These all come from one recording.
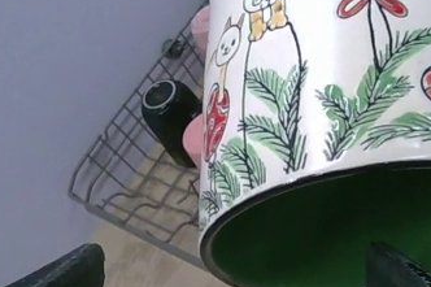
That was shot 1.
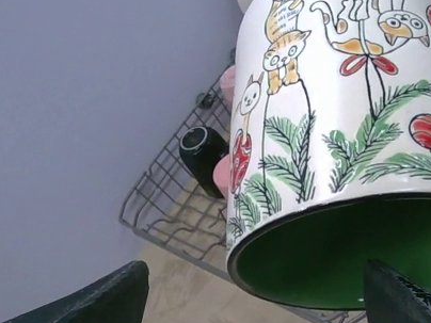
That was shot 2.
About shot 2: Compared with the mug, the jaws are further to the left in the image.
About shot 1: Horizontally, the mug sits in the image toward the right.
